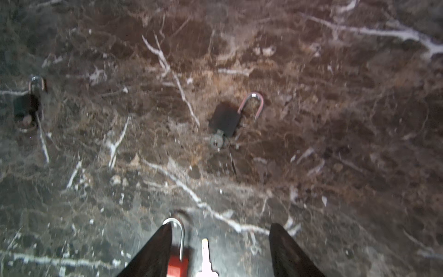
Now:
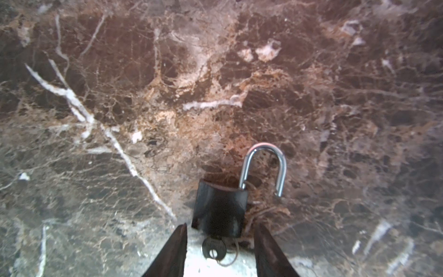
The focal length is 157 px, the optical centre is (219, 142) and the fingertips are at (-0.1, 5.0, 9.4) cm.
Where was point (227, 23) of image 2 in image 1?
[251, 33]
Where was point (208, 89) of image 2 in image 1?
[233, 63]
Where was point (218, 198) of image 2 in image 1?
[226, 111]
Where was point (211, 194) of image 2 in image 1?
[222, 109]
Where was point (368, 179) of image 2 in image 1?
[307, 124]
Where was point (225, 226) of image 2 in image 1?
[226, 126]
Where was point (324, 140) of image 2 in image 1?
[288, 100]
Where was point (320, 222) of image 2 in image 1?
[276, 142]
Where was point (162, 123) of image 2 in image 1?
[204, 76]
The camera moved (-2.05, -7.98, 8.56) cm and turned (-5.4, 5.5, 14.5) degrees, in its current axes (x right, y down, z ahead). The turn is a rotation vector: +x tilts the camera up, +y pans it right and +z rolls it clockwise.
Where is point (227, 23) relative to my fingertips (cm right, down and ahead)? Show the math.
Same point in image 1: (251, 33)
Lens distortion: small, but non-square pixels can throw off triangulation
Estimated depth ~ 11.2 cm
Right of the camera ~ 0.6 cm
Down from the camera ~ -8.0 cm
From the fingertips = (right, down, depth) - fingertips = (0.6, -8.0, 11.2) - (-0.1, 5.0, 9.4) = (0.7, -13.0, 1.8) cm
If I closed now, would that point be between the fingertips? no
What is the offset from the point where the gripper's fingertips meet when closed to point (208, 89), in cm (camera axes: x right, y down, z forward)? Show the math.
Same point in image 1: (233, 63)
Lens distortion: small, but non-square pixels can throw off triangulation
Estimated depth ~ 11.2 cm
Right of the camera ~ -0.8 cm
Down from the camera ~ -3.5 cm
From the fingertips = (right, down, depth) - fingertips = (-0.8, -3.5, 11.2) - (-0.1, 5.0, 9.4) = (-0.7, -8.5, 1.8) cm
If I closed now, would that point be between the fingertips? no
